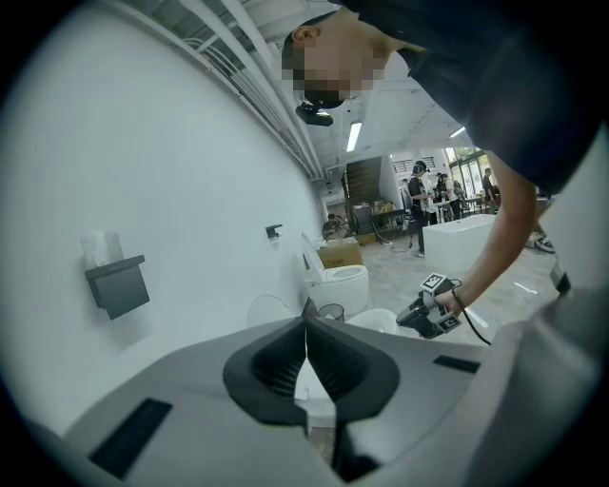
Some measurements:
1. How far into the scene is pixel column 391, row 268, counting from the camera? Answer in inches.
90.4 inches.
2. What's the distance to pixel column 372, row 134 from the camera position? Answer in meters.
Approximately 3.011 meters.
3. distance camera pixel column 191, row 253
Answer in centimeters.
Somewhere near 55.9 centimeters.
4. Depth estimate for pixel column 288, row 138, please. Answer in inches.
Close to 93.9 inches.
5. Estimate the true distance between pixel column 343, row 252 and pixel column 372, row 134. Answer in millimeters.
They're about 3416 millimeters apart.
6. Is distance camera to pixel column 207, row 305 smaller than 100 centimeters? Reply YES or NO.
YES
